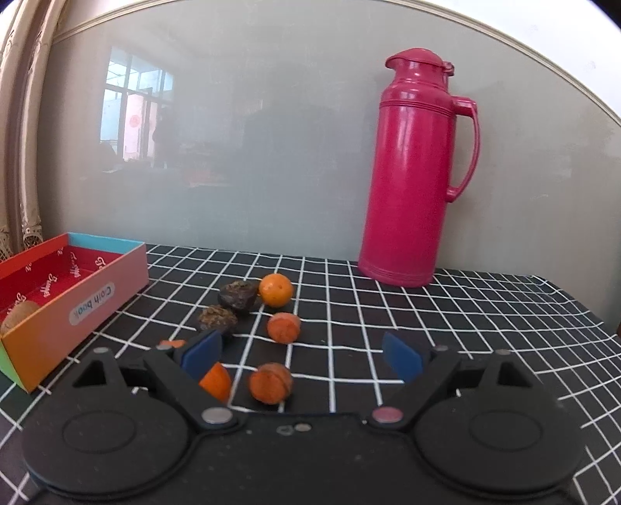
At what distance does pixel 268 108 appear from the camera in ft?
1.481

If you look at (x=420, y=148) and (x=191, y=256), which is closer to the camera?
(x=420, y=148)

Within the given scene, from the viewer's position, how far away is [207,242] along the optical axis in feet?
1.745

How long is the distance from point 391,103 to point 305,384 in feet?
1.264

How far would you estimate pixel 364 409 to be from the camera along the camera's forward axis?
0.649 feet

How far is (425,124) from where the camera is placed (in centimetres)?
35.0

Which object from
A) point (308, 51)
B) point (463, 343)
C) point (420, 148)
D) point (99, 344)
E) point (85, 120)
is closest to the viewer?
point (99, 344)

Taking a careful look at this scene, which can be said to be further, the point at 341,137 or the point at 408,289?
the point at 341,137

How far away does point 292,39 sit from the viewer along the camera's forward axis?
15.91 inches

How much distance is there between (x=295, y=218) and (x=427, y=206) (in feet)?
0.763

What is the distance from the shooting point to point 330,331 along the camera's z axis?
299 mm

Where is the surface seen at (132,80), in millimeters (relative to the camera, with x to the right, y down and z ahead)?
(-349, -375, 424)

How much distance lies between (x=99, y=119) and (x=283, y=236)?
48.8cm

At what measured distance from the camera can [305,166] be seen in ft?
1.588

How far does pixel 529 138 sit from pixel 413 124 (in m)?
0.348

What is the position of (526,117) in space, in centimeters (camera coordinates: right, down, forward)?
(48.2, -31.7, 42.1)

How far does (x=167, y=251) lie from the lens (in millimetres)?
470

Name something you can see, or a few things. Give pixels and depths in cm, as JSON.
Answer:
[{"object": "half orange", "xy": [215, 382], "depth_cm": 17.1}, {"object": "dark wrinkled fruit", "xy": [238, 294], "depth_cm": 30.7}, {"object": "checked tablecloth", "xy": [446, 323], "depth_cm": 32.9}]
